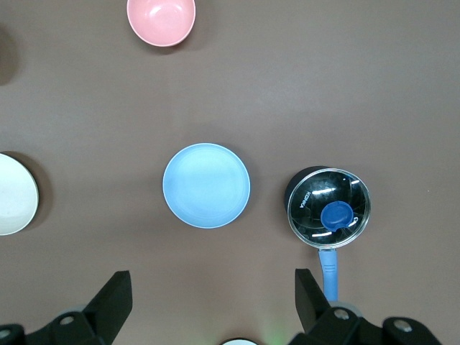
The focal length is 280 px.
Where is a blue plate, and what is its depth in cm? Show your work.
Location: (206, 185)
Edge pixels: (162, 186), (250, 186)
Span in the image = 250 - 162 = 88 px
True span ≈ 20.0 cm
Depth = focal length × true span / span in the image = 280 × 20.0 / 88 = 63.6 cm
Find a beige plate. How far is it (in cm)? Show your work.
Location: (14, 194)
Edge pixels: (19, 162), (19, 231)
Span in the image = 231 - 162 = 69 px
True span ≈ 15.7 cm
Depth = focal length × true span / span in the image = 280 × 15.7 / 69 = 63.7 cm
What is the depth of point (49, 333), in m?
0.097
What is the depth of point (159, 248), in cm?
68.2
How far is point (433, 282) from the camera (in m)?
0.681
